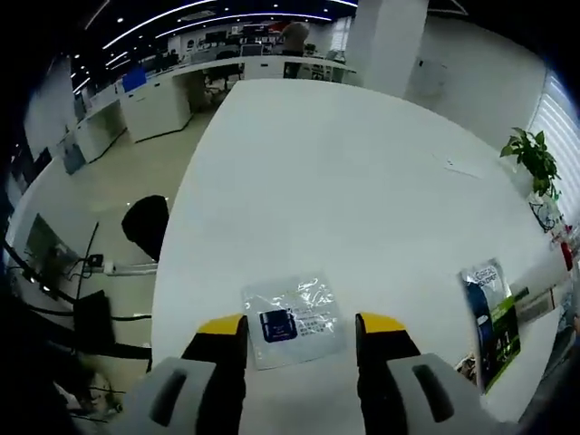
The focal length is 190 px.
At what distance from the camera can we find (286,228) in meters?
0.168

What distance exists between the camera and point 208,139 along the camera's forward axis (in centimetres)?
25.1

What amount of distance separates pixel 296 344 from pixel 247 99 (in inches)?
19.26

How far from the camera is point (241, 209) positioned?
175 mm

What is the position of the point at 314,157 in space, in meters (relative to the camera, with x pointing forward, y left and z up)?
(0.237, -0.021, 0.094)

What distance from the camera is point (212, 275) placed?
13.5 centimetres

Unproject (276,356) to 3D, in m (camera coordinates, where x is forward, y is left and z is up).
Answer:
(0.107, 0.015, -0.085)

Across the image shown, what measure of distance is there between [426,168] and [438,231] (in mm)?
149

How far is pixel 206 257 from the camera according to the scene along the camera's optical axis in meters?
0.143

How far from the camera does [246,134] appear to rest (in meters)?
0.261

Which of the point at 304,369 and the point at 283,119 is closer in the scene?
the point at 304,369

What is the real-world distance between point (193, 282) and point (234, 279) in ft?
0.112

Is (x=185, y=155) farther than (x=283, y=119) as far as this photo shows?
Yes

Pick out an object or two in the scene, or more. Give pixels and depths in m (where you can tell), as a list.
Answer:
- bench (362, 181): 0.218 m
- clear sachet (290, 319)

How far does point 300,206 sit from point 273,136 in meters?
0.145

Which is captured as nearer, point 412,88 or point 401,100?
point 401,100

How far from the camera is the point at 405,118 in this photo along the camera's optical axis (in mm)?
438

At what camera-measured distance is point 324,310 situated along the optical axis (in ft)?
0.426
